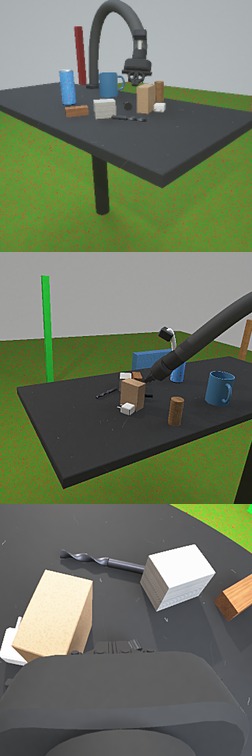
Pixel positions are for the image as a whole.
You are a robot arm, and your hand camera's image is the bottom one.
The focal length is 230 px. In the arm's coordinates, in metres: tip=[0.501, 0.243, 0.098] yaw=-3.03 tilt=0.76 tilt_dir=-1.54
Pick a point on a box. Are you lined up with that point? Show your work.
Box: at (56, 617)
Going straight down, the gripper lands at: (104, 673)
Offset right in the picture ≈ -0.040 m
Offset up in the picture ≈ 0.023 m
Picture right, in the arm's axes = (cos(yaw), sin(yaw)) = (cos(-3.03), sin(-3.03)) = (-0.994, -0.111)
Picture up, in the arm's axes = (-sin(yaw), cos(yaw)) = (0.111, -0.994)
Move = offset right × picture right + offset up × picture up = -0.040 × (-0.994, -0.111) + 0.023 × (0.111, -0.994) = (0.042, -0.018) m
Target = tip + move = (0.501, 0.243) + (0.042, -0.018) = (0.543, 0.225) m
Length of the move = √(0.042² + (-0.018)²) = 0.046 m
Lined up (within 0.02 m)? 0.046 ≥ 0.02, so no
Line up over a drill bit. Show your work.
Drill bit: at (105, 562)
Going straight down, the gripper lands at: (104, 673)
Offset right in the picture ≈ 0.003 m
Offset up in the picture ≈ 0.137 m
Picture right, in the arm's axes = (cos(yaw), sin(yaw)) = (cos(-3.03), sin(-3.03)) = (-0.994, -0.111)
Picture up, in the arm's axes = (-sin(yaw), cos(yaw)) = (0.111, -0.994)
Move = offset right × picture right + offset up × picture up = 0.003 × (-0.994, -0.111) + 0.137 × (0.111, -0.994) = (0.012, -0.137) m
Target = tip + move = (0.501, 0.243) + (0.012, -0.137) = (0.513, 0.106) m
Length of the move = √(0.012² + (-0.137)²) = 0.138 m
Lined up already (within 0.02 m)? 0.138 ≥ 0.02, so no
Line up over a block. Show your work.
Block: at (175, 576)
Going straight down, the gripper lands at: (104, 673)
Offset right in the picture ≈ 0.071 m
Offset up in the picture ≈ 0.087 m
Picture right, in the arm's axes = (cos(yaw), sin(yaw)) = (cos(-3.03), sin(-3.03)) = (-0.994, -0.111)
Picture up, in the arm's axes = (-sin(yaw), cos(yaw)) = (0.111, -0.994)
Move = offset right × picture right + offset up × picture up = 0.071 × (-0.994, -0.111) + 0.087 × (0.111, -0.994) = (-0.061, -0.094) m
Target = tip + move = (0.501, 0.243) + (-0.061, -0.094) = (0.440, 0.149) m
Length of the move = √((-0.061)² + (-0.094)²) = 0.112 m
Lined up already (within 0.02 m)? 0.112 ≥ 0.02, so no
